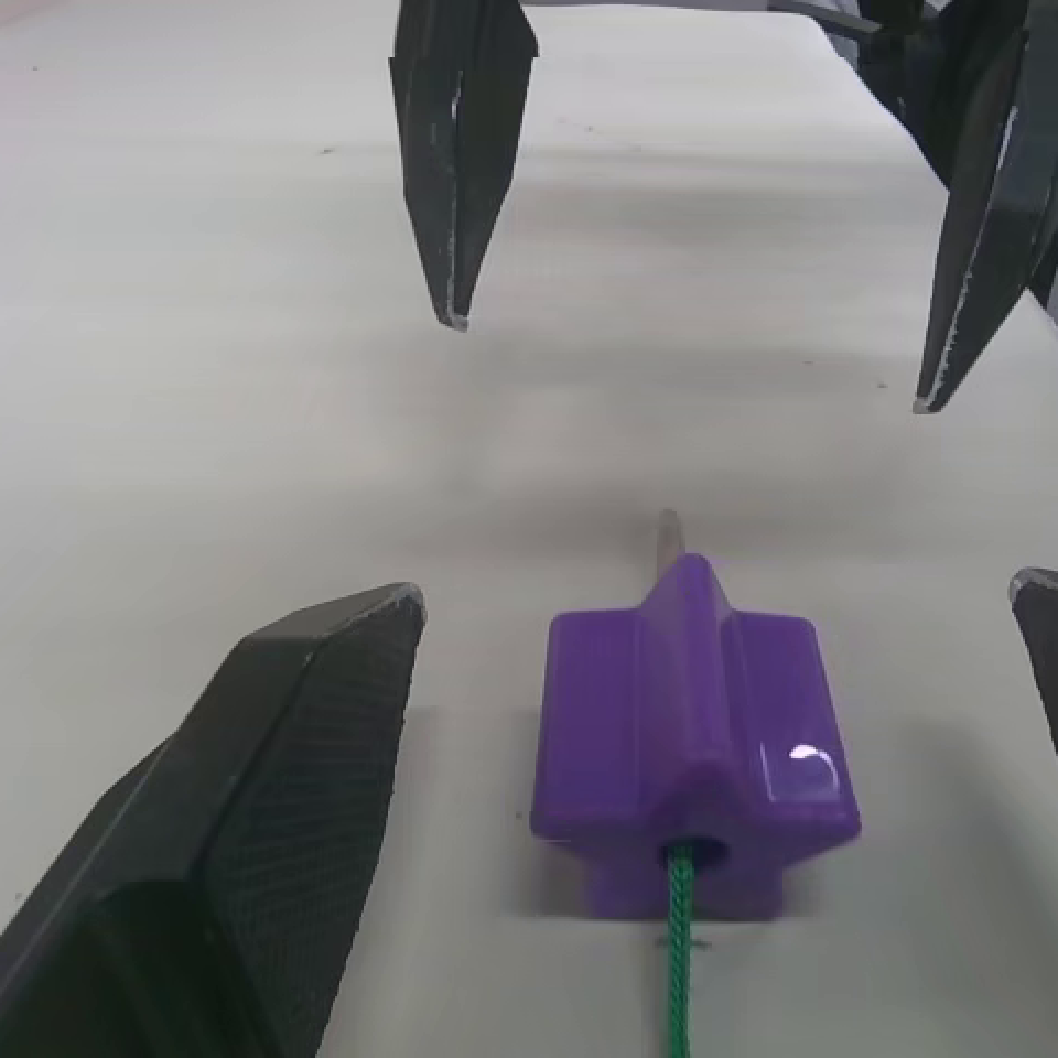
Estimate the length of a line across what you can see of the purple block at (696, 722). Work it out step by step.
Physical size ≈ 3.3 cm
Edges: (694, 853), (700, 556)
Size in the image = sqrt((700 - 694)^2 + (853 - 556)^2) = 297 px
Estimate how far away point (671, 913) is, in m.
0.090
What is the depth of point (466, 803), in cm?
10.7
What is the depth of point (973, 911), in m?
0.096
